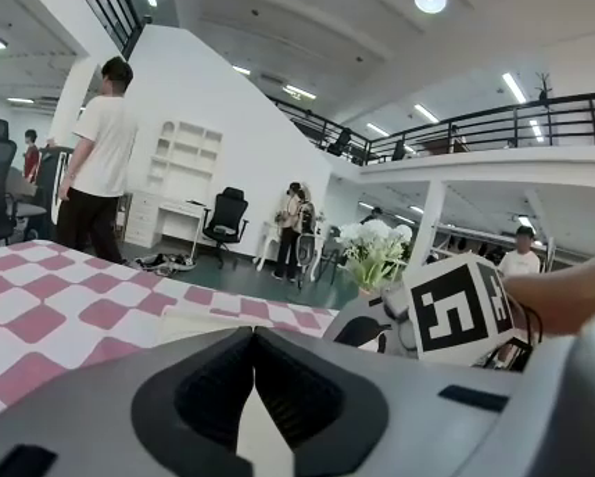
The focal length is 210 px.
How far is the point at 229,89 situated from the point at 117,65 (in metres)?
2.31

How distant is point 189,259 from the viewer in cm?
215.2

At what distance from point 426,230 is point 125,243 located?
4862 millimetres

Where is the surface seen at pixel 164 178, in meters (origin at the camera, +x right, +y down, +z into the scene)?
(-1.946, -0.895, 2.617)

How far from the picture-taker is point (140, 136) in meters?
2.34

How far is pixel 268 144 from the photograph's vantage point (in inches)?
125.82

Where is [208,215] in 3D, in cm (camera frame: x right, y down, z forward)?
(-135.6, -34.8, 301.5)

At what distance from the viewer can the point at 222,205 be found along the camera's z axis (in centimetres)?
295.7

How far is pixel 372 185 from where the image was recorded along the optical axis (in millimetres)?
5390

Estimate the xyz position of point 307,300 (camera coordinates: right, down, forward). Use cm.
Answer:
(13.6, 79.3, 270.1)

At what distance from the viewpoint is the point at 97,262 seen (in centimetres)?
36.4

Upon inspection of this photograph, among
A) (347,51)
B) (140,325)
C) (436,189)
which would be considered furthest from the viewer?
(347,51)

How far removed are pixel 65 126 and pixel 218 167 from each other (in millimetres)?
2213

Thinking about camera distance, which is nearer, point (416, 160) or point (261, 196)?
point (261, 196)

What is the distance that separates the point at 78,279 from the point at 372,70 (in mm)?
7473

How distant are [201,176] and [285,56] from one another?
5.29 m

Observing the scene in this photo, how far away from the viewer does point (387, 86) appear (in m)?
4.85

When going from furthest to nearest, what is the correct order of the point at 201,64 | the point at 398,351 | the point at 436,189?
the point at 436,189 → the point at 201,64 → the point at 398,351

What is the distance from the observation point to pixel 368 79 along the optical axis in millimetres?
5357

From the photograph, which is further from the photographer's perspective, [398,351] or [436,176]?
[436,176]

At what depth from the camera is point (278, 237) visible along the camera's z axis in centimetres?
335.1

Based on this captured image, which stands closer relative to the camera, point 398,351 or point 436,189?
point 398,351

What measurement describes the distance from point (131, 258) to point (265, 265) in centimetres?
214.3
